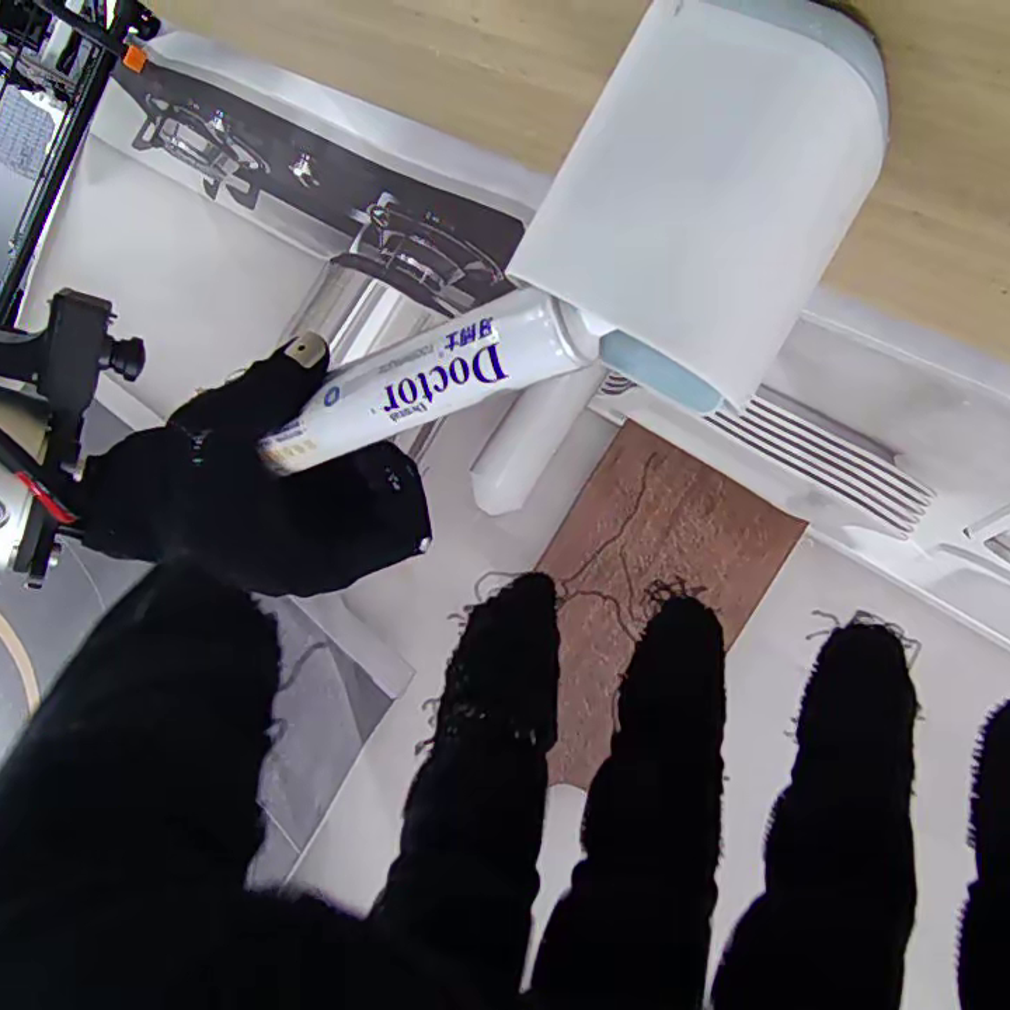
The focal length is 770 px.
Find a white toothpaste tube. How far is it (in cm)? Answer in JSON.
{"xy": [511, 345], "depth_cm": 26.7}
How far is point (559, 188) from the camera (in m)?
0.260
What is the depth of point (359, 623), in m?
0.672
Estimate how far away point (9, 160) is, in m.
4.192
